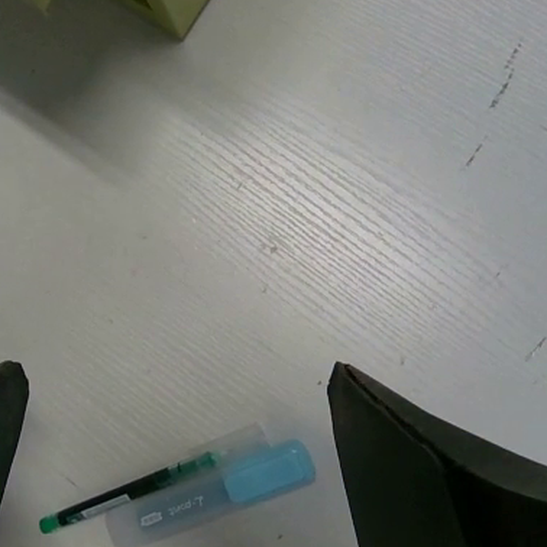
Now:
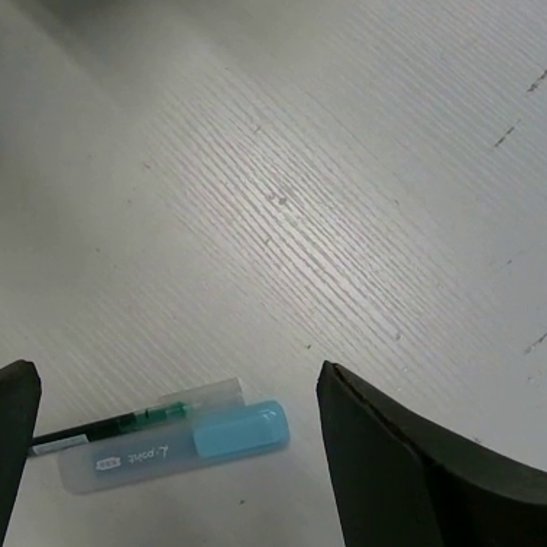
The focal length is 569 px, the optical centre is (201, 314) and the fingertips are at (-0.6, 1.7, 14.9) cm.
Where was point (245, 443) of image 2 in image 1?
[273, 483]
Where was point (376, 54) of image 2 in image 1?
[339, 96]
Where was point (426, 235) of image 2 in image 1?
[413, 261]
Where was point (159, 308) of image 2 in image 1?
[176, 367]
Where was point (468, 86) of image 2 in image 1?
[431, 112]
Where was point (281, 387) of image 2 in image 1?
[300, 425]
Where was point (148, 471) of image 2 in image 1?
[188, 520]
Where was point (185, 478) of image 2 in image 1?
[223, 522]
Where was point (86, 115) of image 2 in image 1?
[80, 199]
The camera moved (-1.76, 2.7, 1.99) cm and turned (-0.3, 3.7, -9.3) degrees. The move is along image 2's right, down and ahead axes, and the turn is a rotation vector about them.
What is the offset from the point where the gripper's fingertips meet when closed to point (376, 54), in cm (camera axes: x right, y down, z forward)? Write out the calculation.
Match in image 1: (339, 96)
Lens distortion: small
With the camera's turn undone = (339, 96) rotated by (0.3, -3.7, 9.3) degrees = (334, 118)
Disparity in y = 118 - 54 = 64 px
Pixels from centre = 118 - 314 = -196 px
Depth = (focal length · move down - pixels from centre · move ahead) / disparity = (569 · 2.7 - (-196) · 1.99) / 64 = (1536.3 - (-390.04)) / 64 = 1926.34 / 64 = 30.1 cm
Right of the camera = (x - centre x) · depth / focal length = (376 - 201) · 30.1 / 569 = 9.3 cm
Down from the camera = (y - centre y) · depth / focal length = (54 - 314) · 30.1 / 569 = -13.8 cm
From the fingertips = (right, down, depth) - fingertips = (9.3, -13.8, 30.1) - (-0.6, 1.7, 14.9) = (9.9, -15.5, 15.2) cm
Between the fingers? no
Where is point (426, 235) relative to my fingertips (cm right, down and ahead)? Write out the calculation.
Match in image 1: (413, 261)
Lens distortion: small
With the camera's turn undone = (413, 261) rotated by (0.3, -3.7, 9.3) degrees = (378, 290)
Disparity in y = 290 - 235 = 55 px
Pixels from centre = 290 - 314 = -24 px
Depth = (focal length · move down - pixels from centre · move ahead) / disparity = (569 · 2.7 - (-24) · 1.99) / 55 = (1536.3 - (-47.76)) / 55 = 1584.06 / 55 = 28.8 cm
Right of the camera = (x - centre x) · depth / focal length = (426 - 201) · 28.8 / 569 = 11.4 cm
Down from the camera = (y - centre y) · depth / focal length = (235 - 314) · 28.8 / 569 = -4.0 cm
From the fingertips = (right, down, depth) - fingertips = (11.4, -4.0, 28.8) - (-0.6, 1.7, 14.9) = (12.0, -5.7, 13.9) cm
Between the fingers? no
